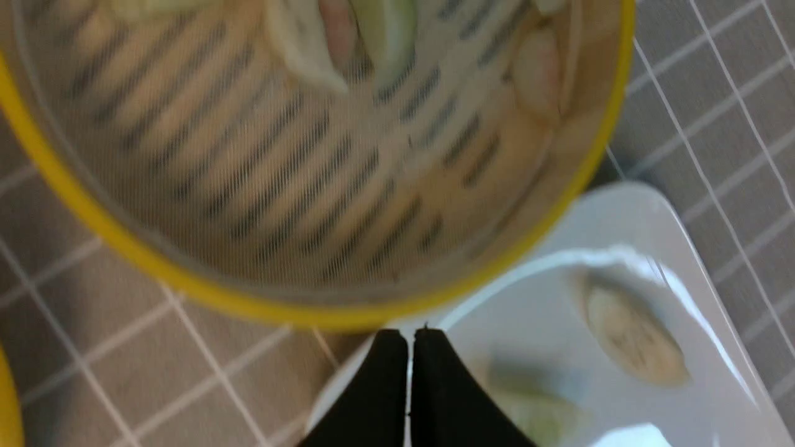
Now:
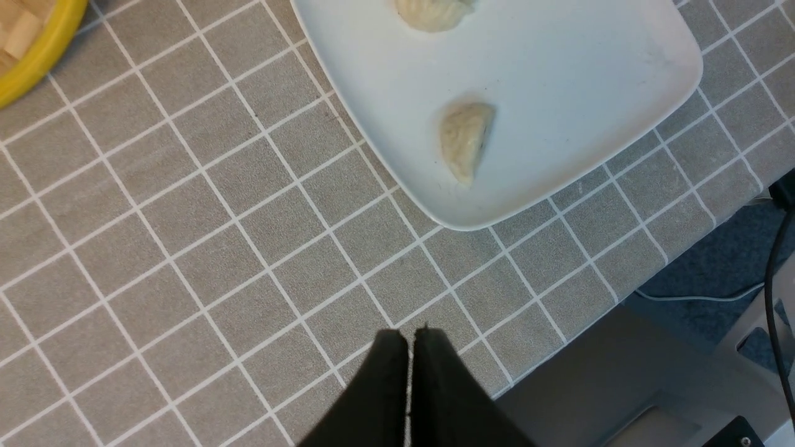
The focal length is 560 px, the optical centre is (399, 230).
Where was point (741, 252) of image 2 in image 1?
hidden
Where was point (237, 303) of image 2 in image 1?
out of view
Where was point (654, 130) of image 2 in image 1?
out of view
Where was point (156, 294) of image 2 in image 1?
out of view
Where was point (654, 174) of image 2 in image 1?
out of view
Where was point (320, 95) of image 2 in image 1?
out of view
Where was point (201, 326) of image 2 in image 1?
out of view
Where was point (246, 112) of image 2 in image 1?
out of view
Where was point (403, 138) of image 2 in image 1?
out of view
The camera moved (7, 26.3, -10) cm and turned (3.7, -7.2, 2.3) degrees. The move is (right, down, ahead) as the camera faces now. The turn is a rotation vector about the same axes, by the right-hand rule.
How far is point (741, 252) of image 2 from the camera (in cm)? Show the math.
Same point in image 1: hidden, so can't triangulate
Depth: about 123.4 cm
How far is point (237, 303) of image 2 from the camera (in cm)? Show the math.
Same point in image 1: out of view, so can't triangulate
Depth: about 36.5 cm
